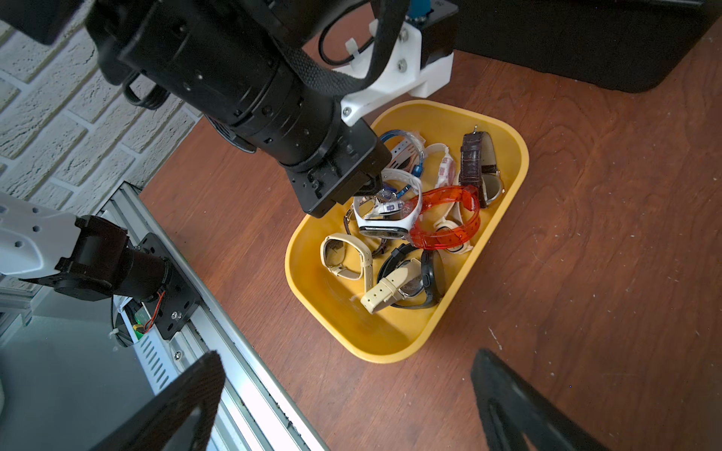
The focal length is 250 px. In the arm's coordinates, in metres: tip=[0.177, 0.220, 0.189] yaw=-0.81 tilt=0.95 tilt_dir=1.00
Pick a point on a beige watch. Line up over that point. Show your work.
Beige watch: pixel (345, 253)
Spot straight below the gripper: (400, 360)
Offset right in the picture ≈ -0.070 m
Offset up in the picture ≈ 0.111 m
Picture right, in the arm's axes = (cos(yaw), sin(yaw)) = (cos(-0.81), sin(-0.81)) = (0.689, -0.724)
Picture up, in the arm's axes = (-sin(yaw), cos(yaw)) = (0.724, 0.689)
Move = offset right · picture right + offset up · picture up = -0.070 · (0.689, -0.724) + 0.111 · (0.724, 0.689) = (0.032, 0.127) m
Target = tip + move = (0.177, 0.220) + (0.032, 0.127) = (0.209, 0.347) m
Distance to move = √(0.032² + 0.127²) = 0.131 m
Lined up before the move (within 0.02 m)? 0.131 ≥ 0.02, so no
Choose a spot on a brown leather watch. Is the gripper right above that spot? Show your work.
Brown leather watch: pixel (474, 164)
Spot straight below the gripper: (400, 360)
Offset right in the picture ≈ 0.083 m
Offset up in the picture ≈ 0.158 m
Picture right, in the arm's axes = (cos(yaw), sin(yaw)) = (cos(-0.81), sin(-0.81)) = (0.689, -0.724)
Picture up, in the arm's axes = (-sin(yaw), cos(yaw)) = (0.724, 0.689)
Move = offset right · picture right + offset up · picture up = 0.083 · (0.689, -0.724) + 0.158 · (0.724, 0.689) = (0.172, 0.049) m
Target = tip + move = (0.177, 0.220) + (0.172, 0.049) = (0.349, 0.269) m
Distance to move = √(0.172² + 0.049²) = 0.179 m
Lined up (within 0.02 m)? 0.179 ≥ 0.02, so no
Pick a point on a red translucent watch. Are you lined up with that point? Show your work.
Red translucent watch: pixel (445, 220)
Spot straight below the gripper: (400, 360)
Offset right in the picture ≈ 0.050 m
Offset up in the picture ≈ 0.119 m
Picture right, in the arm's axes = (cos(yaw), sin(yaw)) = (cos(-0.81), sin(-0.81)) = (0.689, -0.724)
Picture up, in the arm's axes = (-sin(yaw), cos(yaw)) = (0.724, 0.689)
Move = offset right · picture right + offset up · picture up = 0.050 · (0.689, -0.724) + 0.119 · (0.724, 0.689) = (0.121, 0.046) m
Target = tip + move = (0.177, 0.220) + (0.121, 0.046) = (0.298, 0.266) m
Distance to move = √(0.121² + 0.046²) = 0.129 m
Lined up (within 0.02 m)? 0.129 ≥ 0.02, so no
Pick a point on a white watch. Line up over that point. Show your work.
White watch: pixel (385, 228)
Spot straight below the gripper: (400, 360)
Offset right in the picture ≈ -0.011 m
Offset up in the picture ≈ 0.115 m
Picture right, in the arm's axes = (cos(yaw), sin(yaw)) = (cos(-0.81), sin(-0.81)) = (0.689, -0.724)
Picture up, in the arm's axes = (-sin(yaw), cos(yaw)) = (0.724, 0.689)
Move = offset right · picture right + offset up · picture up = -0.011 · (0.689, -0.724) + 0.115 · (0.724, 0.689) = (0.076, 0.087) m
Target = tip + move = (0.177, 0.220) + (0.076, 0.087) = (0.253, 0.307) m
Distance to move = √(0.076² + 0.087²) = 0.116 m
Lined up before the move (within 0.02 m)? 0.116 ≥ 0.02, so no
